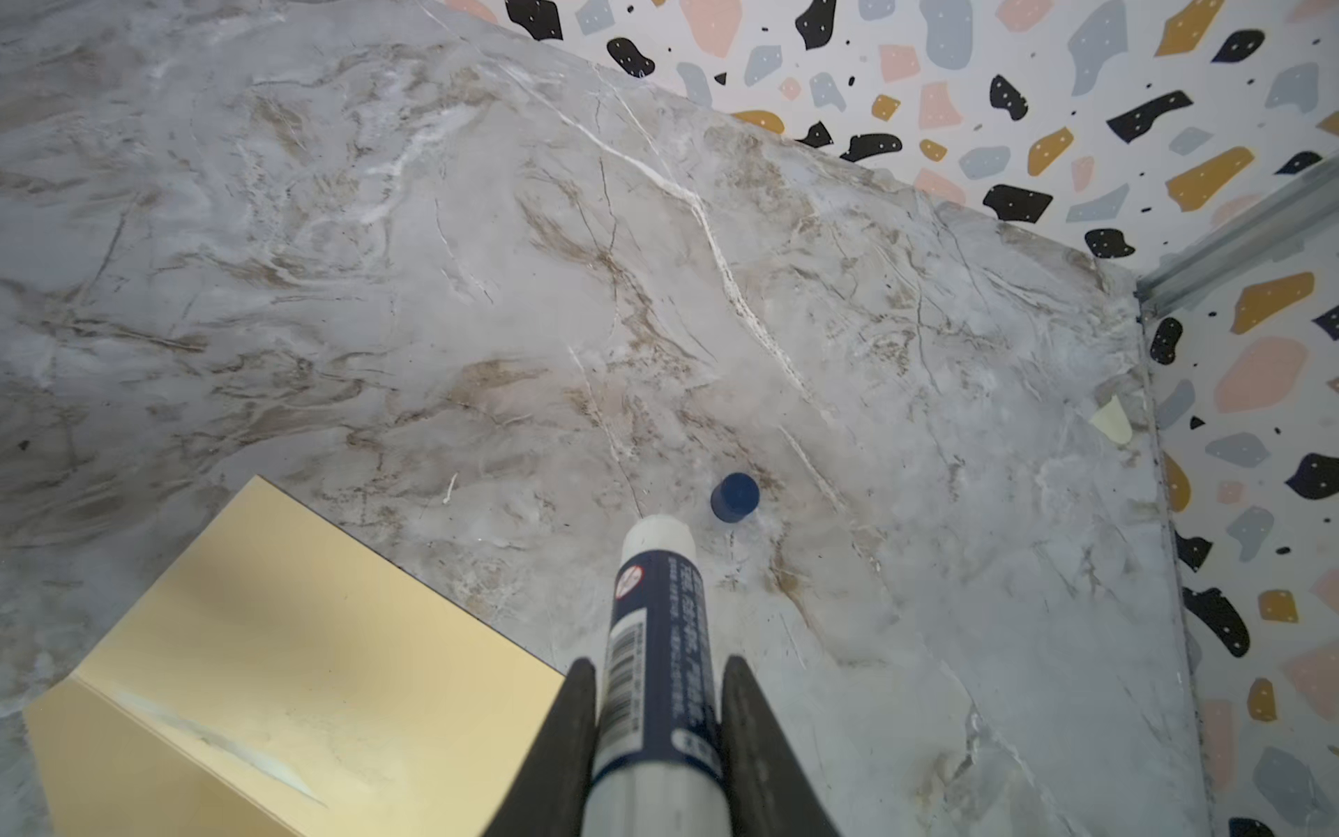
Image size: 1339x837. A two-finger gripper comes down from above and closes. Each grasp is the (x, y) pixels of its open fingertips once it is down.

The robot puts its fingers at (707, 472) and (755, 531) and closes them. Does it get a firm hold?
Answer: Yes

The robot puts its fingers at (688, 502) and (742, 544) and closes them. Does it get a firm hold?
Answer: No

